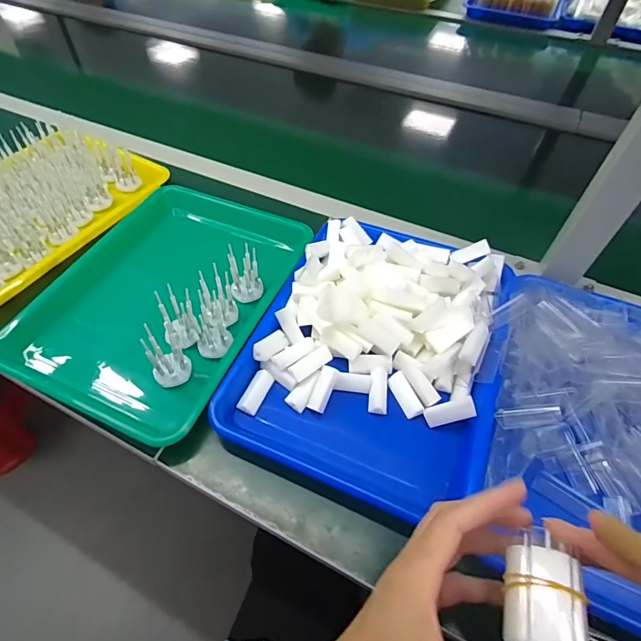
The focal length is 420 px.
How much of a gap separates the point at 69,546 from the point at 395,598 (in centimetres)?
107.4

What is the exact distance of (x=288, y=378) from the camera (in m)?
0.426

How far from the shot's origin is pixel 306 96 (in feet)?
5.267

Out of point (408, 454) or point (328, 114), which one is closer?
point (408, 454)

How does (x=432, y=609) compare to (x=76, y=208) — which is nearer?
(x=432, y=609)

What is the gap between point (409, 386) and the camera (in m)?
0.425

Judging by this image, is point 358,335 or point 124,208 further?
point 124,208

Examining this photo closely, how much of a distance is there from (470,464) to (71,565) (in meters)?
1.033

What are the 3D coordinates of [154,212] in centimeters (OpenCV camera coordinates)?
(-23.1, -15.0, 56.6)

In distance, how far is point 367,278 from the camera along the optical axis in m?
0.475

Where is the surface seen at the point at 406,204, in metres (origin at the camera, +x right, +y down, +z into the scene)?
(0.211, -0.289, 1.041)

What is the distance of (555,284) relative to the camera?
493 mm

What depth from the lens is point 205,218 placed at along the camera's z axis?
1.890 ft

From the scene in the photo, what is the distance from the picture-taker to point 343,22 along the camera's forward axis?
148.4 cm

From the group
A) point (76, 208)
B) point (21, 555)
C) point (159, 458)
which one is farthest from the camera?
point (21, 555)

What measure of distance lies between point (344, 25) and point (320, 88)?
21.9 centimetres

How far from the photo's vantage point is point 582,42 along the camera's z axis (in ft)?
3.351

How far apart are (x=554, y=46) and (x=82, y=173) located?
1156 millimetres

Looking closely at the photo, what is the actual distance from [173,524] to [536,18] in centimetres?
154.7

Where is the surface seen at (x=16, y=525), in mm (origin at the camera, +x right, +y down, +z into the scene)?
(-744, 500, 992)

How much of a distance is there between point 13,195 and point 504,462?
0.684 meters

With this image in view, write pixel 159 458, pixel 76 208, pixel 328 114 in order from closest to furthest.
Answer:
pixel 159 458, pixel 76 208, pixel 328 114

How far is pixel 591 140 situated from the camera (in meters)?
0.755
